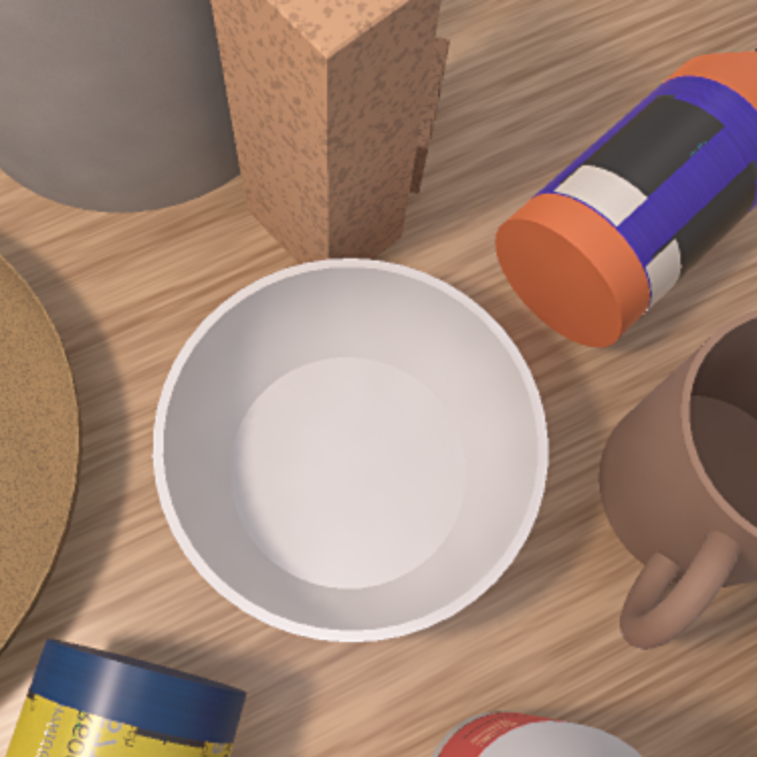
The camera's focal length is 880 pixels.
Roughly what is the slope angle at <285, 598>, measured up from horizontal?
63°
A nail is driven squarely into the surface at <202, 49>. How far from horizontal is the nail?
3°
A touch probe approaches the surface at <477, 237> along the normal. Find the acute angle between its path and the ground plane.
90°
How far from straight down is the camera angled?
19°
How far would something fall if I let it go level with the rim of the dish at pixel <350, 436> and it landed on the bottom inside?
1.8 inches
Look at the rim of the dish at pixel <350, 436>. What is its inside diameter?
4.8 inches
